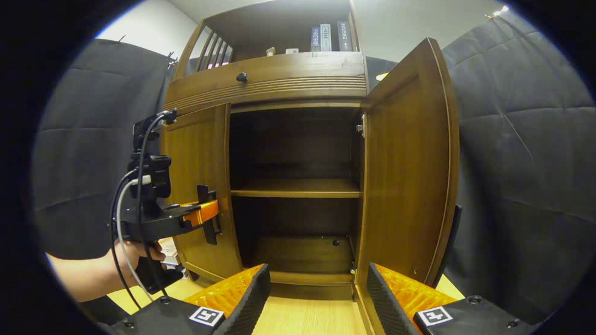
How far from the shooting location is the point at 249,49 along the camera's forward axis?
0.719 m

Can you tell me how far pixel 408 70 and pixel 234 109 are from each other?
1.236ft

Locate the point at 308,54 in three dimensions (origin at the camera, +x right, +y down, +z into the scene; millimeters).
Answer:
(16, -302, 385)

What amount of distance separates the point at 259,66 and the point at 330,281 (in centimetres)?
65.6

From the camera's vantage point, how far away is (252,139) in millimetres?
741

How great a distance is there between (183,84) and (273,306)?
775 millimetres

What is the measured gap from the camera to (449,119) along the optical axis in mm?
99

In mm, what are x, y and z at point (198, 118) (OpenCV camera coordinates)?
(-212, -122, 362)

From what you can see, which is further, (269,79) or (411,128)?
(269,79)

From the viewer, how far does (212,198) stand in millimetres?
349

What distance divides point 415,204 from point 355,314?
47.7cm

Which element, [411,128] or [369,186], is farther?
[369,186]

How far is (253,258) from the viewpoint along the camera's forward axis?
0.571 metres

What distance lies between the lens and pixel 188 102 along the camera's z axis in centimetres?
43.1

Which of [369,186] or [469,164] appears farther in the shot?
[469,164]

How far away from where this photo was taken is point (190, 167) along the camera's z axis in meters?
0.380

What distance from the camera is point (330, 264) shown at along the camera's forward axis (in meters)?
0.527
